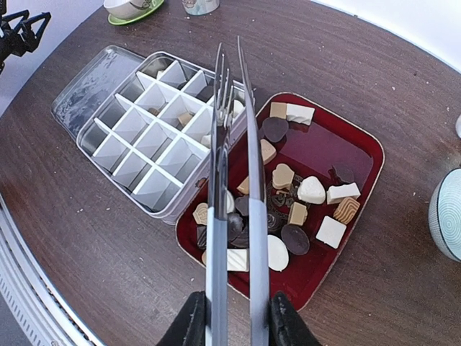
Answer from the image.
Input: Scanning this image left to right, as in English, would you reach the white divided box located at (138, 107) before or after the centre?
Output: before
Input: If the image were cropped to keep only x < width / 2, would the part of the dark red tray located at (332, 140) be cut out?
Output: yes
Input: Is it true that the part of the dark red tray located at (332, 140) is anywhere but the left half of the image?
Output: yes
